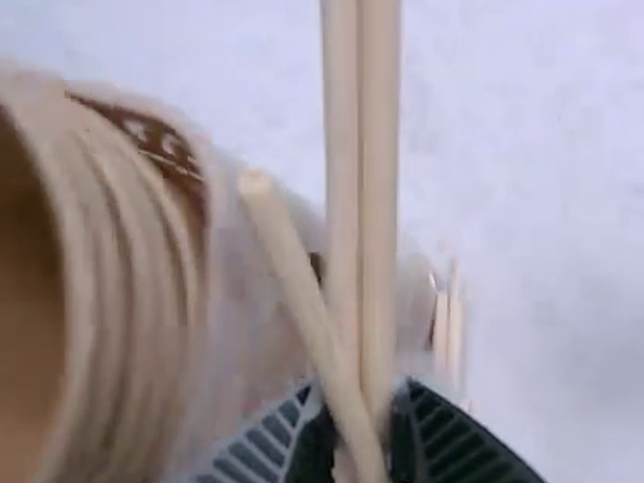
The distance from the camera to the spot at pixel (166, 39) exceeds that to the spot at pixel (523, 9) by 0.059m.
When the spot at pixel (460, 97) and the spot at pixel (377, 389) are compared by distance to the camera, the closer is the spot at pixel (377, 389).
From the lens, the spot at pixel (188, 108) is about 0.313m away.
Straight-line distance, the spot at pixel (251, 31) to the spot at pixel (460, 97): 0.098m.
